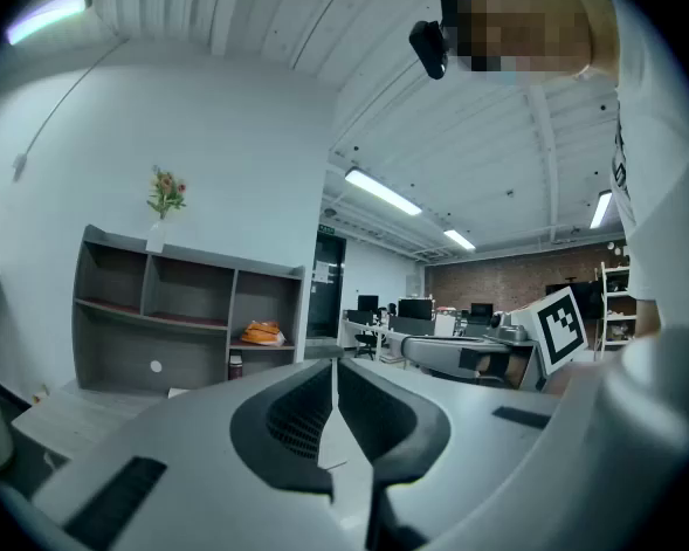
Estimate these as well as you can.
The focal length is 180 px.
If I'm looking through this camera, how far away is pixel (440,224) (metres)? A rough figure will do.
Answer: 3.38 m
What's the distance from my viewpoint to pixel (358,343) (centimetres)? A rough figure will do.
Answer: 413 cm
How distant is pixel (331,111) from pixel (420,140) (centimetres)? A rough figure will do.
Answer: 115 cm
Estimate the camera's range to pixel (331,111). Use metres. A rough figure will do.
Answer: 1.04 m
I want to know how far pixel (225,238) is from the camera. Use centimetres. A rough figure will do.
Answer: 66 cm
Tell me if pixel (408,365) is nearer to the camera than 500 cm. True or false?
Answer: true
